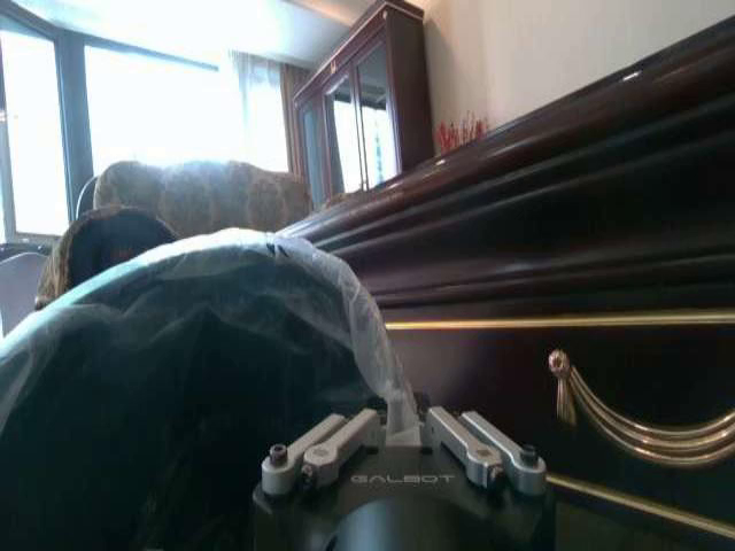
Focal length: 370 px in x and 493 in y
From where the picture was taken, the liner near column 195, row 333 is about 25.4 cm away.
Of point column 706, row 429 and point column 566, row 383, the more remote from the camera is point column 566, row 383.
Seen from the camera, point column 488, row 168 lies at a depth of 28.6 cm.
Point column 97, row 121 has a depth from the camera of 317.1 cm.
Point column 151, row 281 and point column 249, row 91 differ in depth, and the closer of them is point column 151, row 281.
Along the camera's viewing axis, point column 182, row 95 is 354.8 cm out.
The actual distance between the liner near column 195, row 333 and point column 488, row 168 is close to 23.0 cm.
